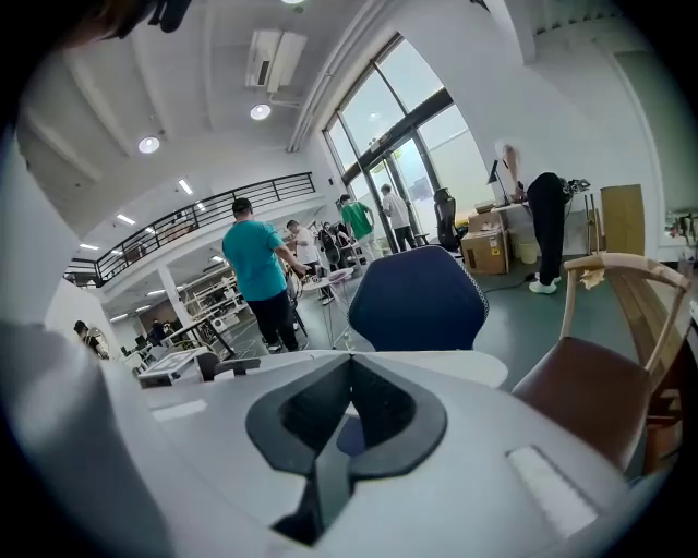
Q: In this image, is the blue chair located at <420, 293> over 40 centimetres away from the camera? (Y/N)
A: Y
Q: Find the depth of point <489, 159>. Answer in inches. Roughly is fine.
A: about 58 inches
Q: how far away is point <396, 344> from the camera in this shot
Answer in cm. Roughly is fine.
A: about 55 centimetres
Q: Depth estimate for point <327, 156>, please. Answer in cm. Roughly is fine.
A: about 406 centimetres
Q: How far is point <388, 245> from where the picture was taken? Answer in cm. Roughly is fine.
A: about 398 centimetres
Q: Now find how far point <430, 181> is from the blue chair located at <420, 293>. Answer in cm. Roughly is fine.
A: about 294 centimetres
